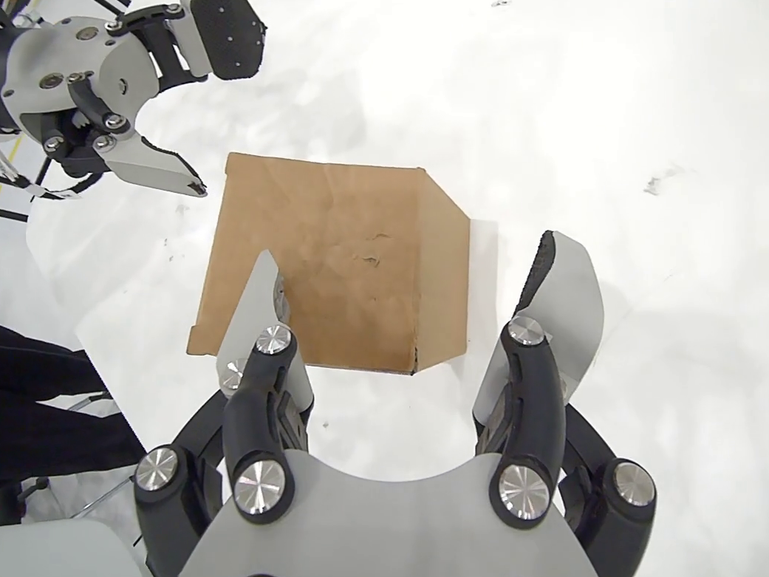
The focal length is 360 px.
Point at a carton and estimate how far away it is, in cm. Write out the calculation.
Position in the image: (339, 236)
Endpoints: (324, 366), (342, 164)
Size in pixels = √((342 - 324)² + (366 - 164)²) = 203 px
Physical size ≈ 7.6 cm
Distance from the camera = focal length · physical size / size in pixels = 360 · 7.6 / 203 = 13.5 cm
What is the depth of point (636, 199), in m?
0.181
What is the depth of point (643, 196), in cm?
18.0
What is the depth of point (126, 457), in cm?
76.4
